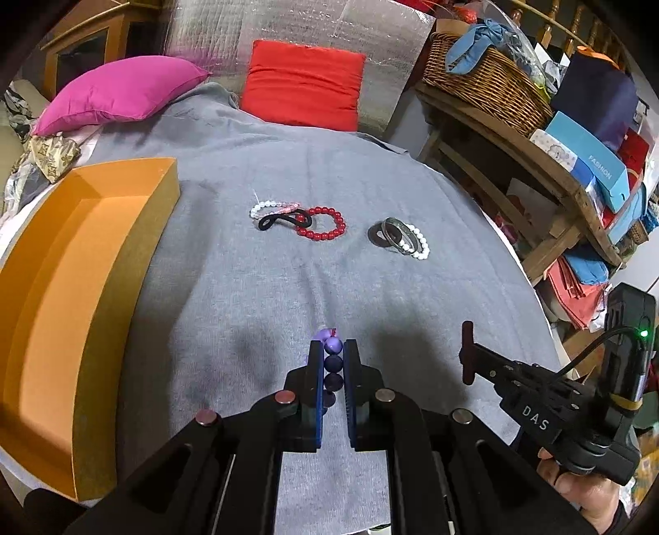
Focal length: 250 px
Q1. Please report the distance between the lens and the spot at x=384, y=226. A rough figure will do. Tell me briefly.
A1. Estimated at 330 millimetres.

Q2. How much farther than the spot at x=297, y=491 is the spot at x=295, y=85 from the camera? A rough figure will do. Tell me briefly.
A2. Just about 482 millimetres.

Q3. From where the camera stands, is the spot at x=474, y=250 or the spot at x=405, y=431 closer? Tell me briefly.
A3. The spot at x=405, y=431, I think.

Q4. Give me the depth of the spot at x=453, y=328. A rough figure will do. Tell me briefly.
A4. Estimated at 277 millimetres.

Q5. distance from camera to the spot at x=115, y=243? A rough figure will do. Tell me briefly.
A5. Around 219 millimetres.

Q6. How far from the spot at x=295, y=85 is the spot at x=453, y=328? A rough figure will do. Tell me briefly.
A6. Just about 816 millimetres.

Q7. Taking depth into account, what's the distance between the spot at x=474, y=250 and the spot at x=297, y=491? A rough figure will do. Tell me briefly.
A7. About 456 millimetres apart.

